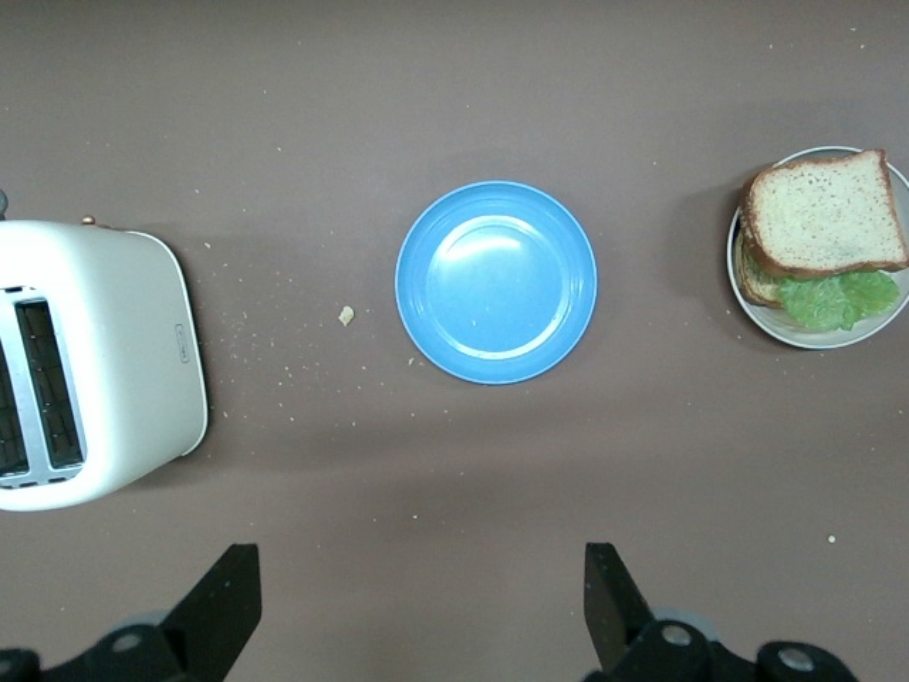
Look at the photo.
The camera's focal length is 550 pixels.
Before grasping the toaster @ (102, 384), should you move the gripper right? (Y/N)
N
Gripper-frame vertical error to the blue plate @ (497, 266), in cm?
up 10.8 cm
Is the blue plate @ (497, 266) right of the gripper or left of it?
right
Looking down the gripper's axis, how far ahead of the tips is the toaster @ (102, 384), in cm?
around 25.2 cm
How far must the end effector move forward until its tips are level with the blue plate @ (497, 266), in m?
around 0.402 m
